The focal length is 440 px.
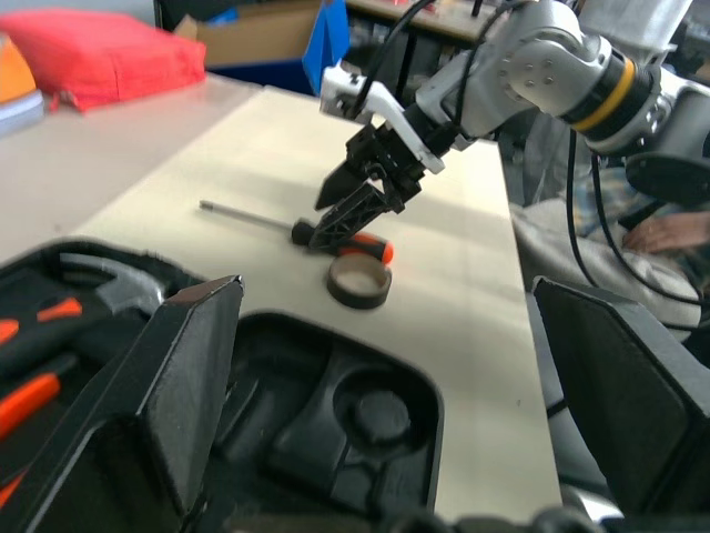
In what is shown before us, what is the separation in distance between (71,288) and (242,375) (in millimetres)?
131

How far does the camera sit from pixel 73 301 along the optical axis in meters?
0.27

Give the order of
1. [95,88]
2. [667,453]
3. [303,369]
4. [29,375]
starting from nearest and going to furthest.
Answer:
[667,453]
[29,375]
[303,369]
[95,88]

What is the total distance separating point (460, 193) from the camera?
1.791 feet

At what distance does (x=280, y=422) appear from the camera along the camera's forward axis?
235 mm

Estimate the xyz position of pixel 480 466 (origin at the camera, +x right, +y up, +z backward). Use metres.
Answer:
(0.073, -0.114, -0.251)

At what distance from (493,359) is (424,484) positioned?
13.3cm

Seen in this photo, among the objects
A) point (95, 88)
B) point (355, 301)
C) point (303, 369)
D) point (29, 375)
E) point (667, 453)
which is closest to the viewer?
point (667, 453)

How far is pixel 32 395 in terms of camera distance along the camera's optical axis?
211 mm

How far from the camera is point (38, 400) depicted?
0.699 feet

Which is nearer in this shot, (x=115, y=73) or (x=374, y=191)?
(x=374, y=191)

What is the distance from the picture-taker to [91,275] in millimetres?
288

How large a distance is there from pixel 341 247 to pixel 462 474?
0.21 m

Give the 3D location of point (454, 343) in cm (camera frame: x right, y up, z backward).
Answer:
(7.6, -5.7, -33.2)

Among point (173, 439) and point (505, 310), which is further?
point (505, 310)

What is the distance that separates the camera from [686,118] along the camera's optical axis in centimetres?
28.9

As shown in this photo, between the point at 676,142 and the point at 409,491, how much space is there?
11.05 inches

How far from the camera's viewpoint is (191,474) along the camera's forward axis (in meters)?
0.07

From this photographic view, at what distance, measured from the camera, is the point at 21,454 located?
0.19m

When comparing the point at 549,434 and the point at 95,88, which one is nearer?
the point at 549,434

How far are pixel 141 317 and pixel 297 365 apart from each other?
0.10 metres

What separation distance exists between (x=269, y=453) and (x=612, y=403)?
17.8 centimetres

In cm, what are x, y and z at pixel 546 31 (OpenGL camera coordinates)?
(12.2, 15.0, -27.3)
